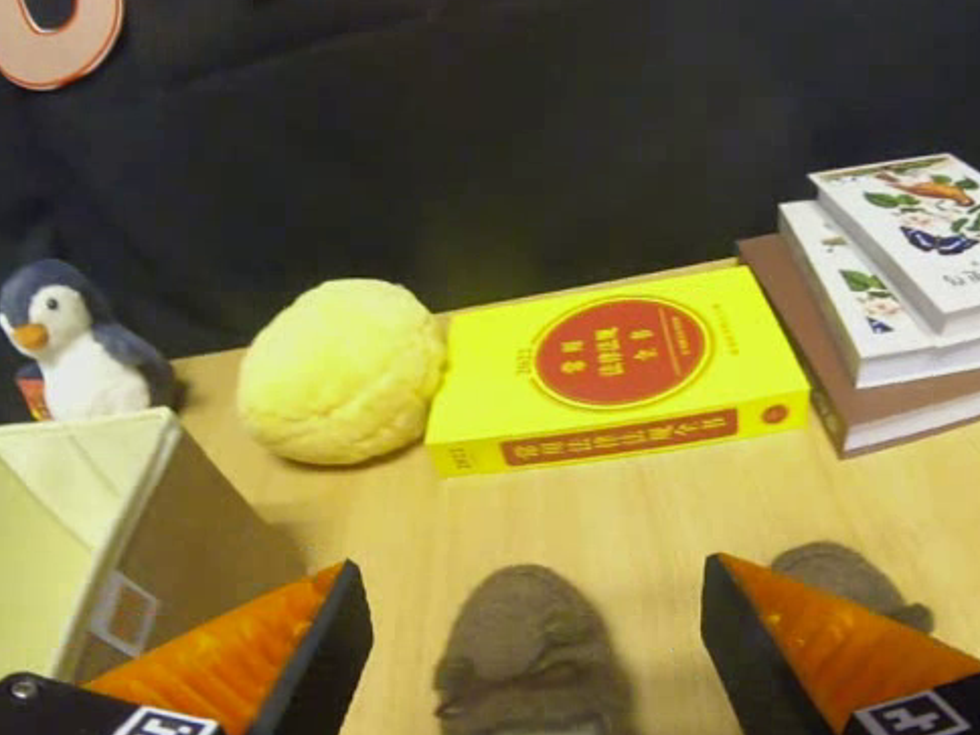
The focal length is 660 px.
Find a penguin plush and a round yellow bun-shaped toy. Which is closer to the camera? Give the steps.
Penguin plush: pixel (102, 369), depth: about 51.2 cm
Round yellow bun-shaped toy: pixel (345, 353), depth: about 43.3 cm
Comparison: 43.3 < 51.2
Closer to the camera: round yellow bun-shaped toy
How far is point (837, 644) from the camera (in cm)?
9.3
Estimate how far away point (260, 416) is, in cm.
42.4
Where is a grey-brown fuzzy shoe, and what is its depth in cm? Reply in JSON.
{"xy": [823, 561], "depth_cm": 26.8}
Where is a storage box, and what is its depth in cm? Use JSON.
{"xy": [39, 606], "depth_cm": 31.2}
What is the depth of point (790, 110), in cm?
58.7
